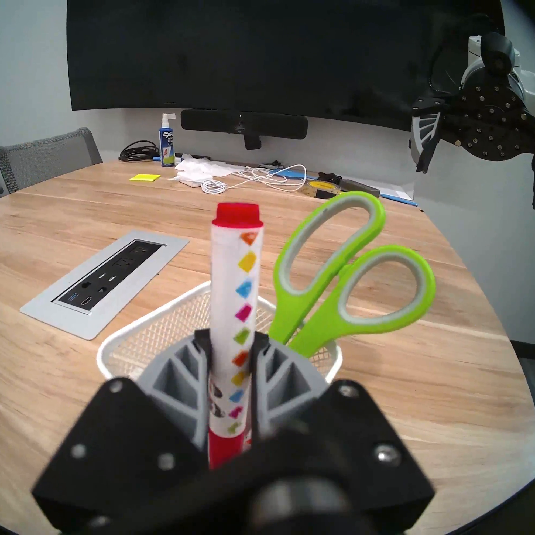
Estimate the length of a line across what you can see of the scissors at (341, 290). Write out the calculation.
Real size ≈ 6.7 cm
Edges: (294, 230), (374, 333)
Size in the image = √((374 − 294)² + (333 − 230)²) = 130 px
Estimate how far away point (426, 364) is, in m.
0.257
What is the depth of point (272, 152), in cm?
104.5
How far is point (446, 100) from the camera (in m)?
0.211
